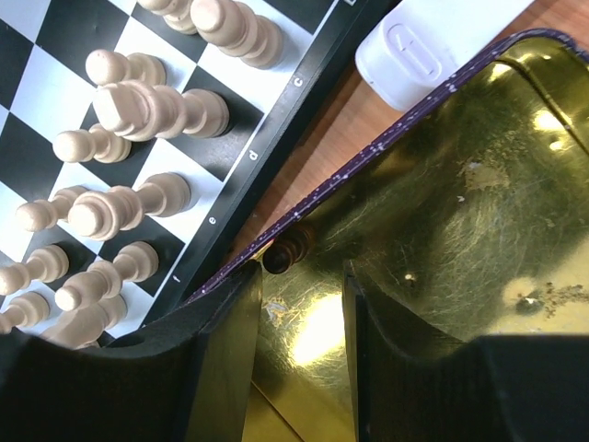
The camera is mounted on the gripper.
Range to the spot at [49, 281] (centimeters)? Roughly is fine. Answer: 18 centimeters
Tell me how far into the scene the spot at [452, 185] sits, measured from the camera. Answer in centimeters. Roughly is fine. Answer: 15 centimeters
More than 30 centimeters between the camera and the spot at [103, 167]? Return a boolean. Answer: false
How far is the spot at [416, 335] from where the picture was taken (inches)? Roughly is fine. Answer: 3 inches
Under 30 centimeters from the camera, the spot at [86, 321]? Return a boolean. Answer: true
